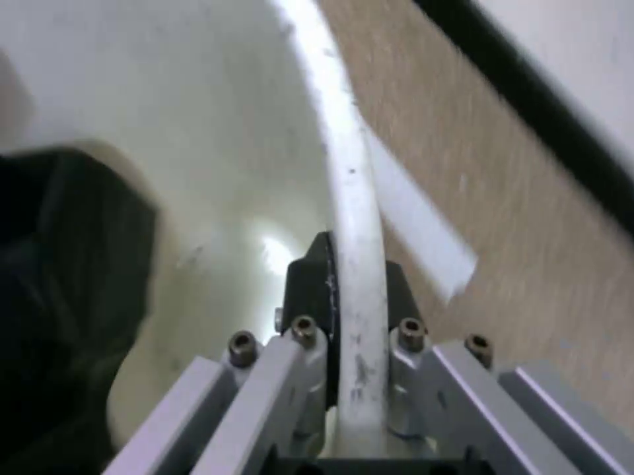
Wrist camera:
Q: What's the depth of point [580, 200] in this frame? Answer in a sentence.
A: In this image, the depth of point [580, 200] is roughly 386 millimetres.
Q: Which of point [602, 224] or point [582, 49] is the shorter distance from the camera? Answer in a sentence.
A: Weighing point [602, 224] against point [582, 49] for camera distance, the nearer is point [582, 49].
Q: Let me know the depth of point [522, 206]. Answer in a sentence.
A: Point [522, 206] is at a depth of 384 millimetres.
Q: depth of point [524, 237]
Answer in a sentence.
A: The camera is separated from point [524, 237] by 376 millimetres.
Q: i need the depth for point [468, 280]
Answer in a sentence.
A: Relative to the camera, point [468, 280] sits at a depth of 365 millimetres.
